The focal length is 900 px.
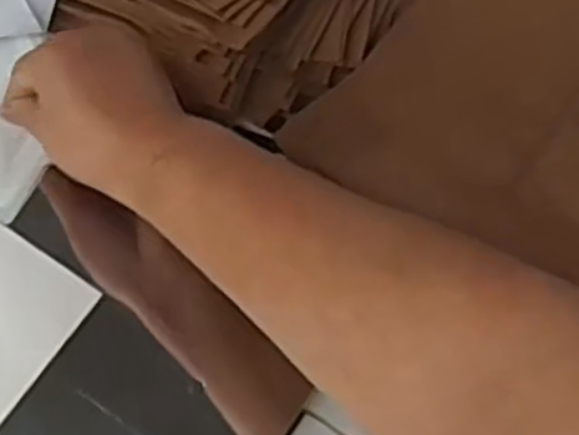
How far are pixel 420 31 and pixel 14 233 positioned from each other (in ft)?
0.911

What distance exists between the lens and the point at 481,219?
0.561 m

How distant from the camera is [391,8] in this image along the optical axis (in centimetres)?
56.7

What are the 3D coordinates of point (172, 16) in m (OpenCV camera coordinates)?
(-0.068, -0.117, 0.517)

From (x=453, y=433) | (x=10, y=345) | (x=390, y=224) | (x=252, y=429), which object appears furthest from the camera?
(x=252, y=429)

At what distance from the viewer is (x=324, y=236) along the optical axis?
368mm

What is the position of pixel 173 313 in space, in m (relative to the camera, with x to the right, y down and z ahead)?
(-0.073, 0.060, 0.565)

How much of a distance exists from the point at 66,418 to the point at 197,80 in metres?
0.202

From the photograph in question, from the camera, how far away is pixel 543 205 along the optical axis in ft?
1.881

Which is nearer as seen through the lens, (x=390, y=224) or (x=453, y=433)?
(x=453, y=433)

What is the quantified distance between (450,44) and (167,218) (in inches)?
10.18

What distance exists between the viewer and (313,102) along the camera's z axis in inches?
21.42

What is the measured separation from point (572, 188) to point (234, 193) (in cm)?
26.7

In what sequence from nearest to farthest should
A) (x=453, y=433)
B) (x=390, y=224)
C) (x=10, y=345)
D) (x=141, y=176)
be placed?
(x=453, y=433), (x=390, y=224), (x=141, y=176), (x=10, y=345)

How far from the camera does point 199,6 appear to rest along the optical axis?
0.511 m

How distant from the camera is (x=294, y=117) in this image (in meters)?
0.544

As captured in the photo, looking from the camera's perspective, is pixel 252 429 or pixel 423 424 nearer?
pixel 423 424

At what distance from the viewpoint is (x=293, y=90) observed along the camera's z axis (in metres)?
0.537

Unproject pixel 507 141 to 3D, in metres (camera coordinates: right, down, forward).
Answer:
(0.134, -0.048, 0.581)

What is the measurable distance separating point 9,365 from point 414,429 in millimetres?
235

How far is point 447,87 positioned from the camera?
57.7 centimetres

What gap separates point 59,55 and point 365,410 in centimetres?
23.3
